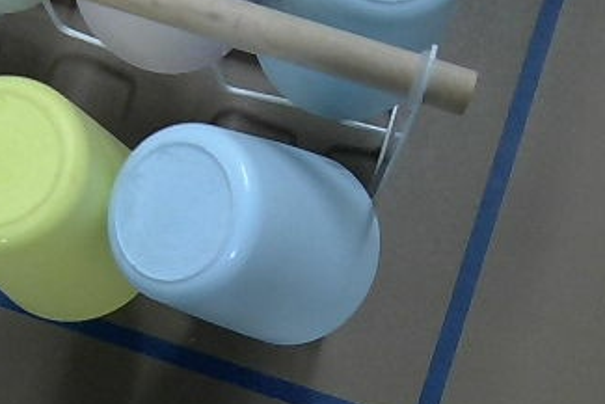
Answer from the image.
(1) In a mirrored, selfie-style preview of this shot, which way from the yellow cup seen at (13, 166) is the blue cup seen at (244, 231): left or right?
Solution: Left
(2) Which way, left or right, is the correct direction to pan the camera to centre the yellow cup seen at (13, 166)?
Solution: Left
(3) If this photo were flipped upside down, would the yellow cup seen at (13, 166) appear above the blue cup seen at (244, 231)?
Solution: No
